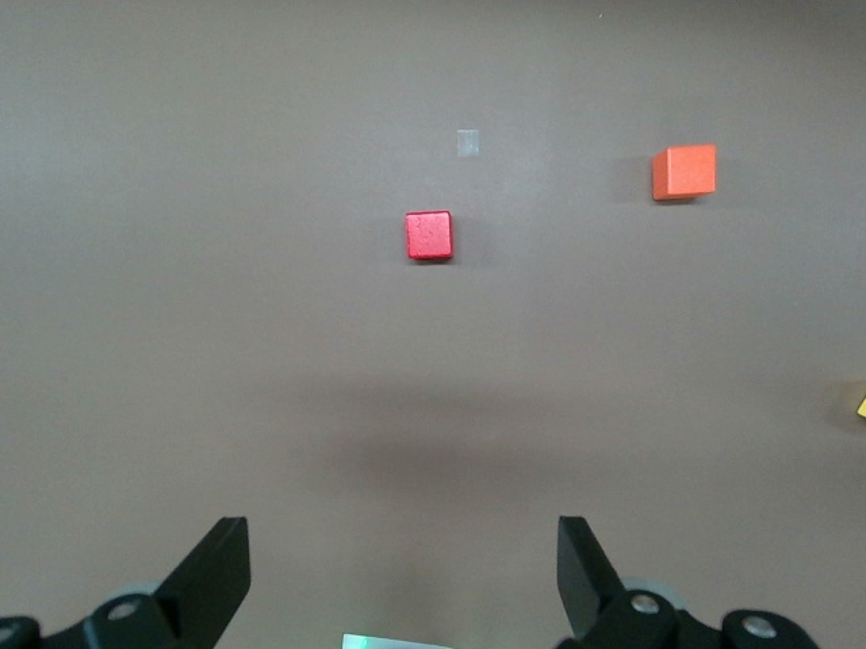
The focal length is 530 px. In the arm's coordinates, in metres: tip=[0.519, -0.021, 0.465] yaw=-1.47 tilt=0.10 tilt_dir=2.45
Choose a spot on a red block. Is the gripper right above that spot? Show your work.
Red block: pixel (428, 229)
Going straight down, the gripper lands at: (455, 321)
Error right in the picture ~ -0.027 m
Error up in the picture ~ 0.107 m
Picture right, in the arm's axes = (cos(yaw), sin(yaw)) = (cos(-1.47), sin(-1.47)) = (0.101, -0.995)
Picture up, in the arm's axes = (-sin(yaw), cos(yaw)) = (0.995, 0.101)
Move = error right * picture right + error up * picture up = -0.027 * (0.101, -0.995) + 0.107 * (0.995, 0.101) = (0.104, 0.038) m
Target = tip + move = (0.519, -0.021) + (0.104, 0.038) = (0.623, 0.017) m
Distance to move = sqrt(0.104**2 + 0.038**2) = 0.111 m
Lined up (within 0.02 m)? 0.111 >= 0.02, so no
